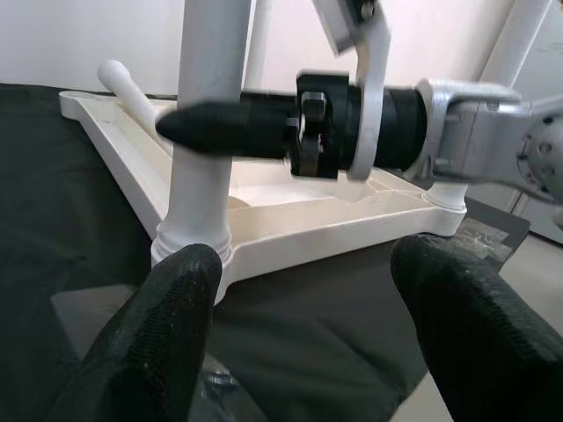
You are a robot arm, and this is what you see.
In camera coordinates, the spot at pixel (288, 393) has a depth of 8 inches.
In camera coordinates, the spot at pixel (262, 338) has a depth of 10 inches.
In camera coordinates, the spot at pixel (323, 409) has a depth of 8 inches.
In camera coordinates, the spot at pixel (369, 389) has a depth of 9 inches.
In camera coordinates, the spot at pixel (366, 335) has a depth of 11 inches.
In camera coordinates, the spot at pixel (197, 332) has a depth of 3 inches.
